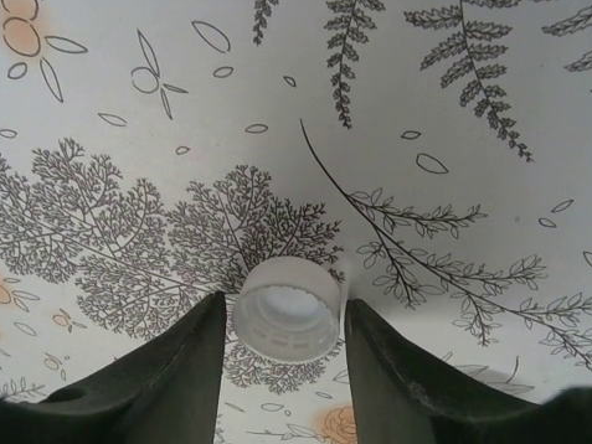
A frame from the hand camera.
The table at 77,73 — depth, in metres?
approximately 0.122 metres
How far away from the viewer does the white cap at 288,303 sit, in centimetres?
approximately 14.7 centimetres
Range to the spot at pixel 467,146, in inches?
approximately 4.6 inches
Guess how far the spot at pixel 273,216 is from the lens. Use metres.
approximately 0.136 metres
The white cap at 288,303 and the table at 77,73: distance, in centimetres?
approximately 8.5 centimetres
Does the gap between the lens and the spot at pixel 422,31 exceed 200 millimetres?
no
